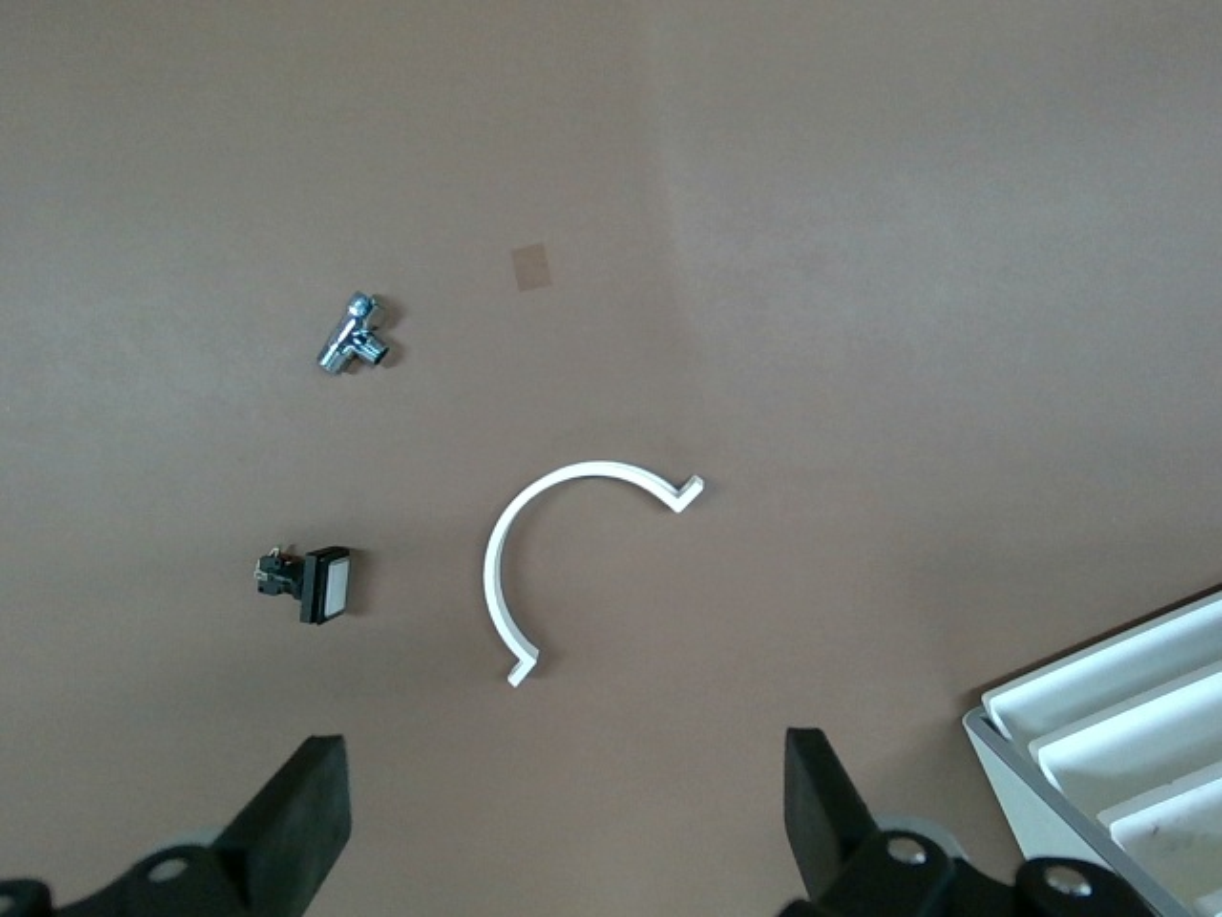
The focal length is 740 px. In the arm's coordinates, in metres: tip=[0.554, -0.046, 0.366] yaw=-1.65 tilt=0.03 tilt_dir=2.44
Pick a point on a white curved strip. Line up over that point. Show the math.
White curved strip: pixel (676, 497)
Going straight down, the gripper lands at: (613, 493)
Error right in the image ≈ 0.044 m
Error up in the image ≈ -0.001 m
Image right, in the arm's axes = (cos(yaw), sin(yaw)) = (cos(-1.65), sin(-1.65)) = (-0.079, -0.997)
Image up, in the arm's axes = (-sin(yaw), cos(yaw)) = (0.997, -0.079)
Move = error right * image right + error up * image up = 0.044 * (-0.079, -0.997) + (-0.001) * (0.997, -0.079) = (-0.004, -0.044) m
Goal = tip + move = (0.554, -0.046) + (-0.004, -0.044) = (0.550, -0.090) m
Length of the move = sqrt((-0.004)^2 + (-0.044)^2) = 0.044 m
Lined up already (within 0.02 m)? 0.044 >= 0.02, so no
